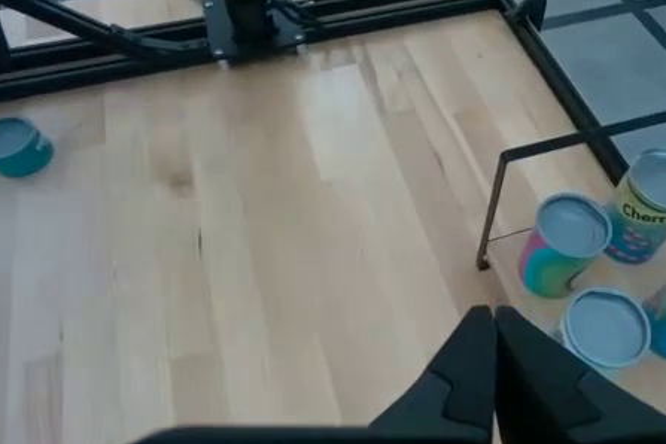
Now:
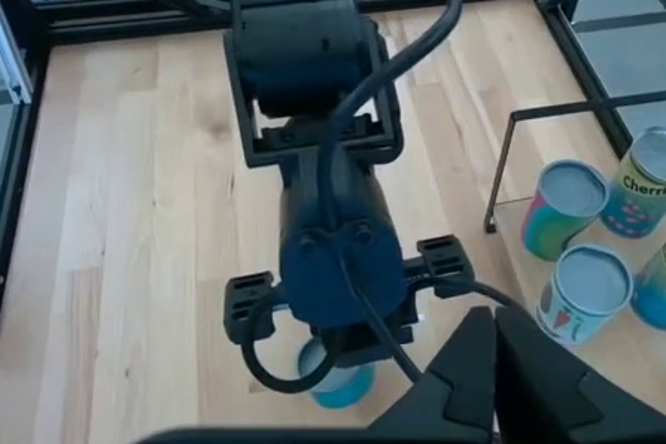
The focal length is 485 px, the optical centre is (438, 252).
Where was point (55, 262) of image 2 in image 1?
[6, 355]
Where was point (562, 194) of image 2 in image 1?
[562, 233]
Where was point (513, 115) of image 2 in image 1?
[503, 155]
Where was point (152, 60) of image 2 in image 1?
[97, 111]
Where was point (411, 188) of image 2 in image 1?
[394, 227]
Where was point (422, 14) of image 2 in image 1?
[386, 36]
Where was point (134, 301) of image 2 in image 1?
[102, 390]
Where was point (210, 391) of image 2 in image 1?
out of view
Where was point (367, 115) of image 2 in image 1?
moved
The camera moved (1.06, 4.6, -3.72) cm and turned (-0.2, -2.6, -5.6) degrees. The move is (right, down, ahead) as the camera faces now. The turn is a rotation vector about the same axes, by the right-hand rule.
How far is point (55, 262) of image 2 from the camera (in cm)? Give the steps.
Match in image 1: (6, 355)
Lens distortion: small
With the camera's turn undone = (6, 355) rotated by (0.2, 2.6, 5.6) degrees = (37, 309)
Parallax in y = 309 − 262 = 47 px
Pixels from centre = 309 − 252 = 57 px
Depth = (focal length × move down − pixels from centre × move ahead) ÷ parallax = (485 × 4.6 − 57 × (-3.72)) ÷ 47 = (2231 − (-212.04)) ÷ 47 = 2443.04 ÷ 47 = 52.0 cm
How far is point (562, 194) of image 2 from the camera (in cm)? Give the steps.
Match in image 1: (562, 233)
Lens distortion: small
With the camera's turn undone = (562, 233) rotated by (0.2, 2.6, 5.6) degrees = (587, 244)
Parallax in y = 244 − 194 = 50 px
Pixels from centre = 244 − 252 = -8 px
Depth = (focal length × move down − pixels from centre × move ahead) ÷ parallax = (485 × 4.6 − (-8) × (-3.72)) ÷ 50 = (2231 − 29.76) ÷ 50 = 2201.24 ÷ 50 = 44.0 cm
